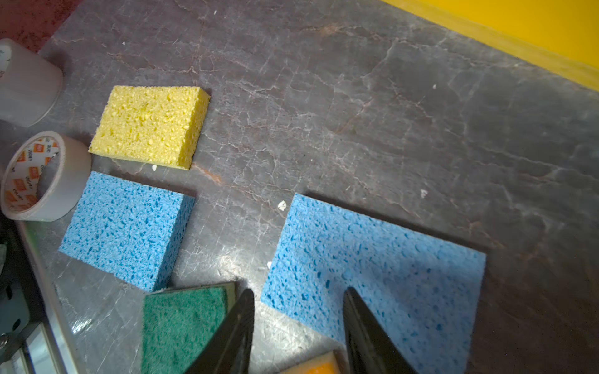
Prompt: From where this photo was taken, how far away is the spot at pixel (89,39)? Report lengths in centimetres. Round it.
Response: Around 30 cm.

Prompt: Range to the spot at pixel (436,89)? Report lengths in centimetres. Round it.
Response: Around 16 cm.

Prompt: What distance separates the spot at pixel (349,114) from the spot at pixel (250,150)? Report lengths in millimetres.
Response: Around 91 mm.

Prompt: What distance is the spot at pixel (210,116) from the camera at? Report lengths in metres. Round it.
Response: Around 0.21 m.

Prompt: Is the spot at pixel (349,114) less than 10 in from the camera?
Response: Yes.

